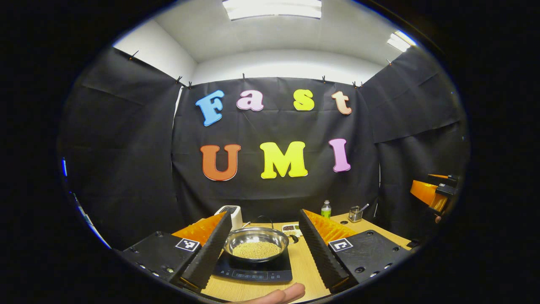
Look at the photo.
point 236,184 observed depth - 90.7cm
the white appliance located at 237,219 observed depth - 63.9cm
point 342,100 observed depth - 103.3cm
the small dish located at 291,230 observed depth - 64.1cm
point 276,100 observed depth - 103.8cm
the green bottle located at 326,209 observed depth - 63.8cm
